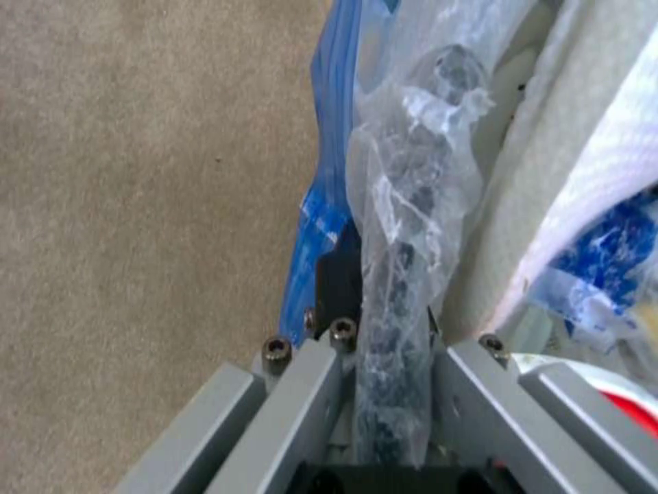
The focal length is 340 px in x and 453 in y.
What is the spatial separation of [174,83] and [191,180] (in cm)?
10.9

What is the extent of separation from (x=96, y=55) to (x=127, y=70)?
0.041m

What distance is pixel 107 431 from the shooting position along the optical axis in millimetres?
344

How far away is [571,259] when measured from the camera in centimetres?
13.6

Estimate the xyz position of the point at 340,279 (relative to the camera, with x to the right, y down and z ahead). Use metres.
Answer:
(0.005, 0.009, 0.131)

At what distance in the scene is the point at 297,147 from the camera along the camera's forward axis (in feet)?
1.518

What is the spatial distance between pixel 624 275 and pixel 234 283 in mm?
359

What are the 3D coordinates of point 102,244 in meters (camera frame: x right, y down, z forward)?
(-0.261, -0.005, 0.382)

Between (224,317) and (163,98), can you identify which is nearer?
(224,317)

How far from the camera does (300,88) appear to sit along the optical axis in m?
0.485

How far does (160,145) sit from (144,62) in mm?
96

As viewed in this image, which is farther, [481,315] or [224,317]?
[224,317]

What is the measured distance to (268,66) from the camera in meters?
0.481

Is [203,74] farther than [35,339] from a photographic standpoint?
Yes

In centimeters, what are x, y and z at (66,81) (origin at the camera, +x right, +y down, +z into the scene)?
(-33.0, -15.9, 41.4)

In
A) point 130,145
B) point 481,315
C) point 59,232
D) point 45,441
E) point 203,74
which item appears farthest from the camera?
point 203,74

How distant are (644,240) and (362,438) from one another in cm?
13.2

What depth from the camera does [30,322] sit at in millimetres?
351

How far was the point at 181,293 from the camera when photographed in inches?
15.32

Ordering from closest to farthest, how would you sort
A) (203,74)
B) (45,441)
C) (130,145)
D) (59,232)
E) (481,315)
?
1. (481,315)
2. (45,441)
3. (59,232)
4. (130,145)
5. (203,74)

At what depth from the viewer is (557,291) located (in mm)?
136

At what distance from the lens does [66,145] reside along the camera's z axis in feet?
1.305
